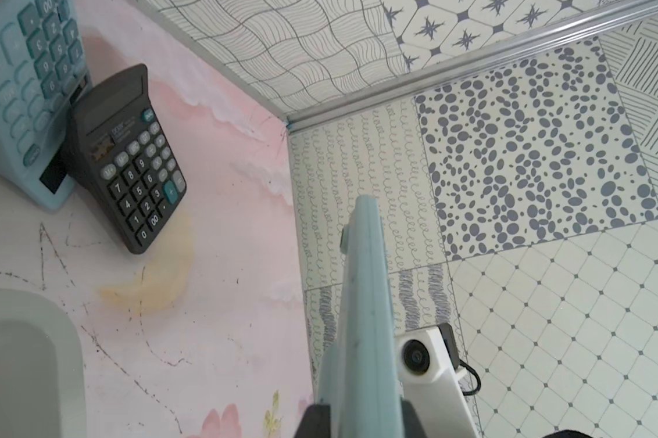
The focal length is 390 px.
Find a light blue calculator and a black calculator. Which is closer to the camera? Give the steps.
Light blue calculator: pixel (18, 49), depth: about 25.6 cm
Black calculator: pixel (118, 158), depth: about 35.9 cm
Compare the depths: 25.6 < 35.9
Closer: light blue calculator
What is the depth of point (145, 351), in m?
0.383
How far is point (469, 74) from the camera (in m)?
0.762
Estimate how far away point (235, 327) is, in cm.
51.7
